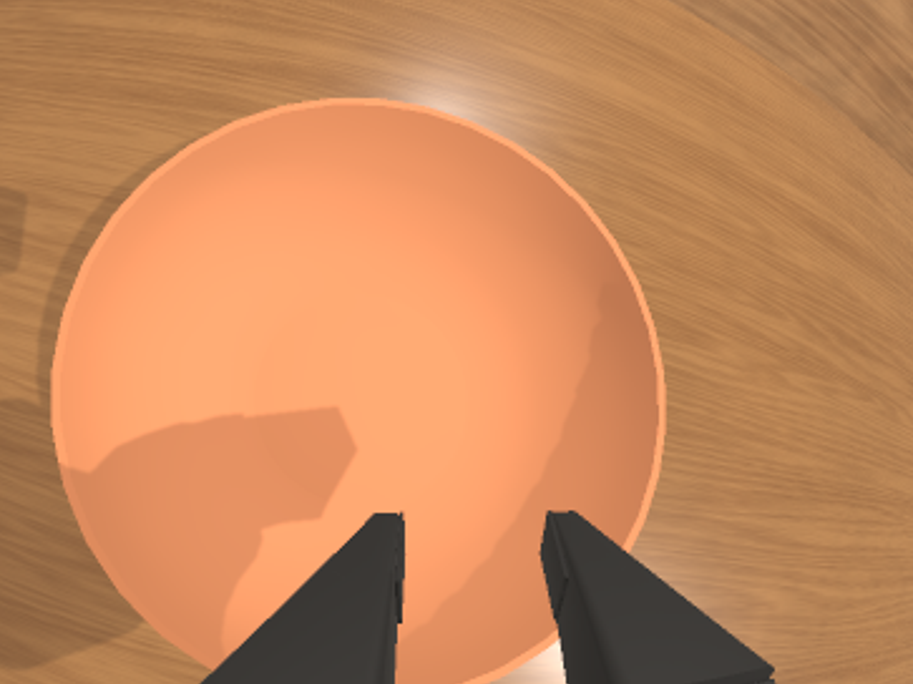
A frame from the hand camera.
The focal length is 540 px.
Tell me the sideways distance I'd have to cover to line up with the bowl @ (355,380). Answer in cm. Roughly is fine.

4 cm left

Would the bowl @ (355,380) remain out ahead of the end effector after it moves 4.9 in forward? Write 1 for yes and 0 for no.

0

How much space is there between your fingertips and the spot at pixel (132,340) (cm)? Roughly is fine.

roughly 12 cm

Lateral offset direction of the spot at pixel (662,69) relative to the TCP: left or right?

right

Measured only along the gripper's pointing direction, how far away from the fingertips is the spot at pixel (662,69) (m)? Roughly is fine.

roughly 0.24 m

